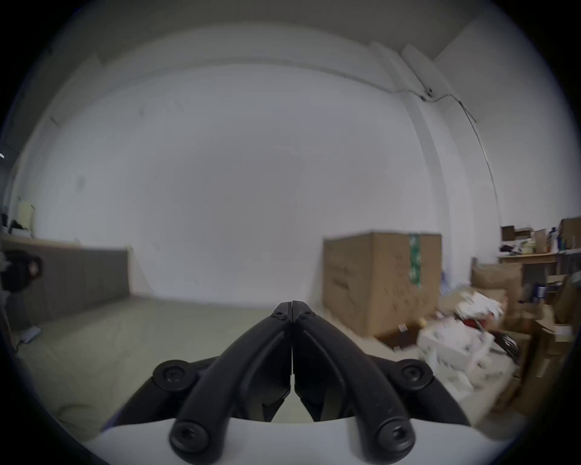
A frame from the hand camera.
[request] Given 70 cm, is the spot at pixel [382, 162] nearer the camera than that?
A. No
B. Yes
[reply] A. No
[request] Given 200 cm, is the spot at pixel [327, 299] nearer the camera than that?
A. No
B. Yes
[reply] B. Yes
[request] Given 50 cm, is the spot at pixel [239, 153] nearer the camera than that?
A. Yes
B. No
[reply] B. No
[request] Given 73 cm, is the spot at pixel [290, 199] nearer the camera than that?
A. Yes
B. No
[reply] B. No
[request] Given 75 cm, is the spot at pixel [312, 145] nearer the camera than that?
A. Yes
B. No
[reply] B. No
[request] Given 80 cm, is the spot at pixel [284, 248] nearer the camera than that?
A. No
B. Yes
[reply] A. No
